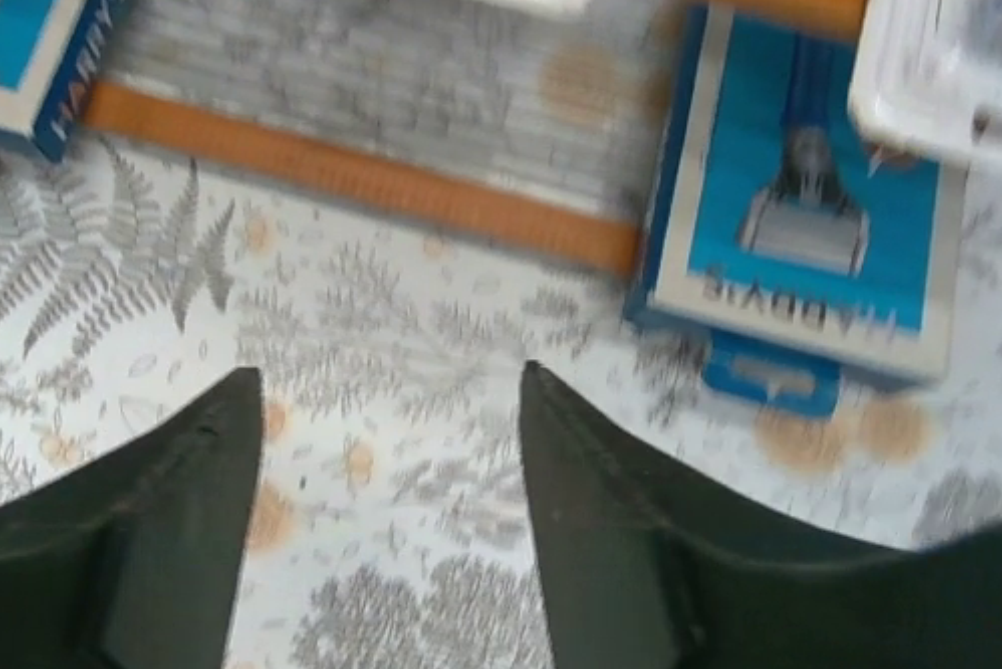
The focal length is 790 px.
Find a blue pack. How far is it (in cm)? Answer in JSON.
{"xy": [802, 246], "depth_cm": 29.1}
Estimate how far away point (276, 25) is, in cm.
36.4
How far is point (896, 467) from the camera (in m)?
0.34
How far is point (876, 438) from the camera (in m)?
0.34
